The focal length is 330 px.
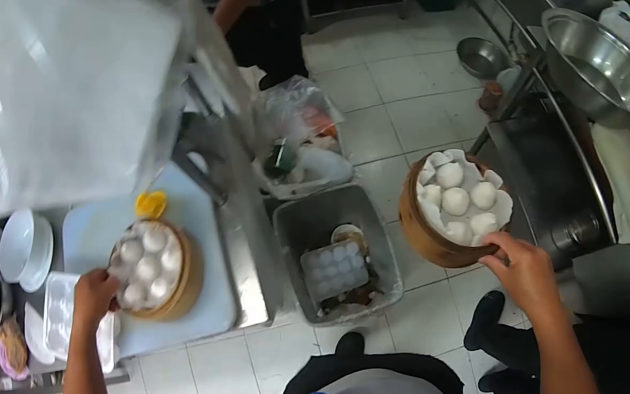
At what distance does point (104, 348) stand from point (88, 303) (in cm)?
15.7

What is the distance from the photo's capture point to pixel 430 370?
0.74m

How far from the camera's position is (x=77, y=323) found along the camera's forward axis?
345 mm

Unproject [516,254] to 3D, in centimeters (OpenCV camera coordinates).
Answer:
(23.9, 6.2, 33.4)

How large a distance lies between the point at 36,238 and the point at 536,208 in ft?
4.83

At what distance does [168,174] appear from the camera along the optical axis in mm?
595

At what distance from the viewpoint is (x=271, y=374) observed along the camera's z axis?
3.933 feet

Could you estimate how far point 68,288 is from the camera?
1.705 ft

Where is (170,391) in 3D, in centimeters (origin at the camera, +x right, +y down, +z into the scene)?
(-68.8, 86.6, 121.7)

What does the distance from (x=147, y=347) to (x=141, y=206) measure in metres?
0.26

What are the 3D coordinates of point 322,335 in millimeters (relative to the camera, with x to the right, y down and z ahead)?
(27, 555, 1241)

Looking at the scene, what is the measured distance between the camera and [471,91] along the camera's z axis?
155.0 centimetres

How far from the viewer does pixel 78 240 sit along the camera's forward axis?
582 mm

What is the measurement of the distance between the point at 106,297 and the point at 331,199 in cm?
69.1

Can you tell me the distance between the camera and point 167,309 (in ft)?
1.46

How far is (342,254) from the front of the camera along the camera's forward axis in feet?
3.67
